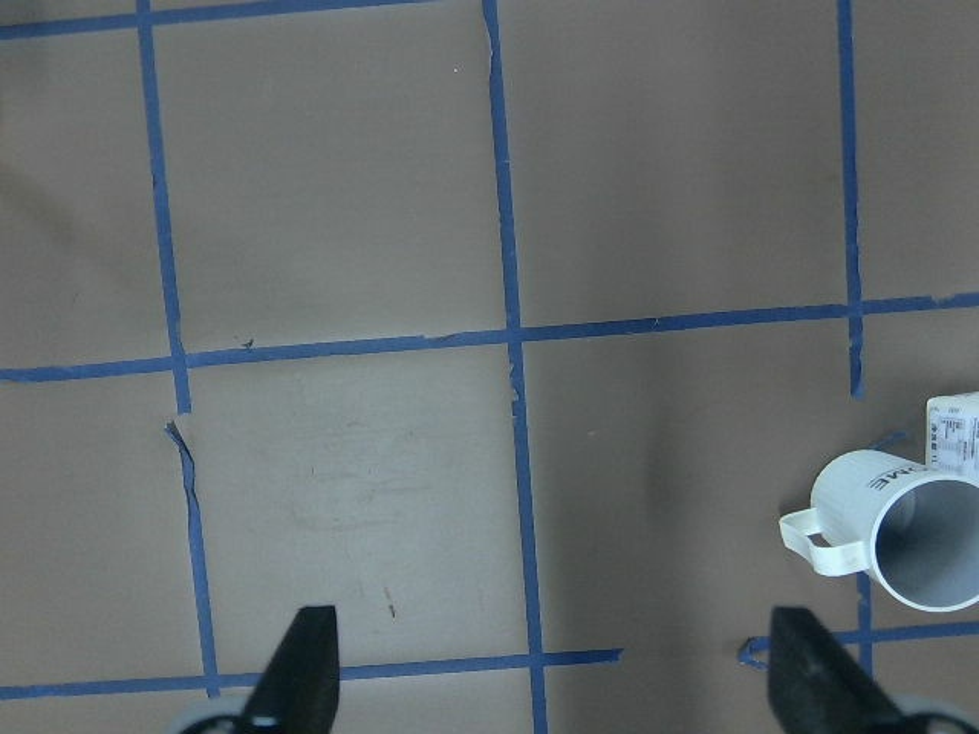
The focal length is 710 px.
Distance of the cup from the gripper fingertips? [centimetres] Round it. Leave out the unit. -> 44
